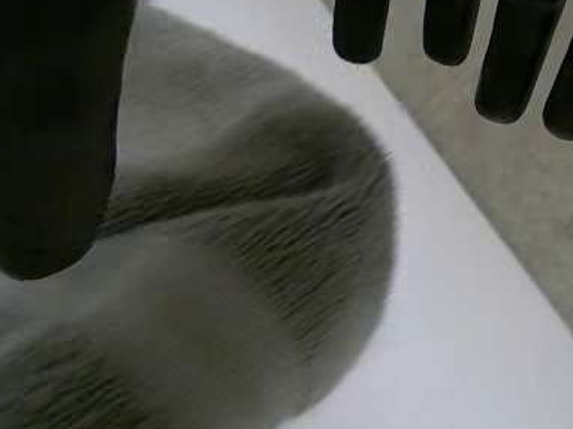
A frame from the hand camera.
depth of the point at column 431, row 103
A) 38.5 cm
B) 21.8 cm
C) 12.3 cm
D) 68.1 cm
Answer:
D
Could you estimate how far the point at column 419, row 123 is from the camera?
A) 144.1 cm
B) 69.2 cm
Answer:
B
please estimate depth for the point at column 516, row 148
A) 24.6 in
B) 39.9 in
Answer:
A
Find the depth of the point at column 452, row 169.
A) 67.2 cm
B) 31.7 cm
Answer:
A
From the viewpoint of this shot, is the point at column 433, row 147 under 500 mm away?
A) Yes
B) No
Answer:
B
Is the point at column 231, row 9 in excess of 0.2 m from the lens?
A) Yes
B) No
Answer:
A
